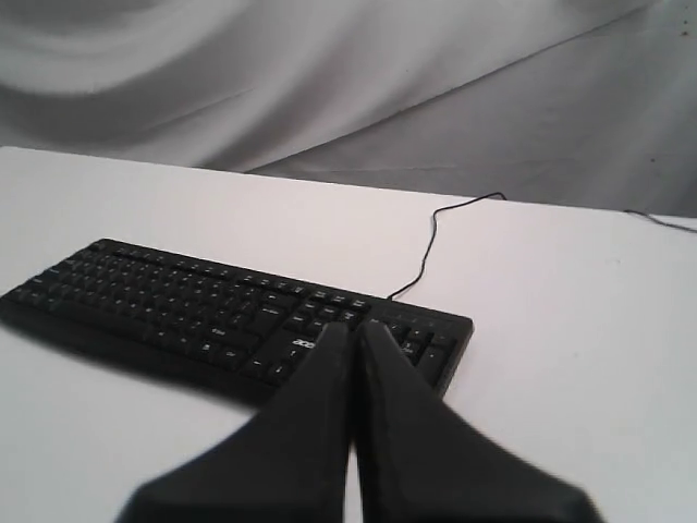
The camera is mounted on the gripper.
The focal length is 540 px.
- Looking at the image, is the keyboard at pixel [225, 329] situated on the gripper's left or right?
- I'm going with left.
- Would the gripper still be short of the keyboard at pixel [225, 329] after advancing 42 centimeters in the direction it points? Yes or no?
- no
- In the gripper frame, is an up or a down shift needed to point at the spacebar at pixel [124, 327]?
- In the end effector's frame, the vertical direction toward the spacebar at pixel [124, 327] is down.
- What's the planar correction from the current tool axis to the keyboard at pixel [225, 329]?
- The gripper should go 9.9 centimeters to the left and 15.1 centimeters down.
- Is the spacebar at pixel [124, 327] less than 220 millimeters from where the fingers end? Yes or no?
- no
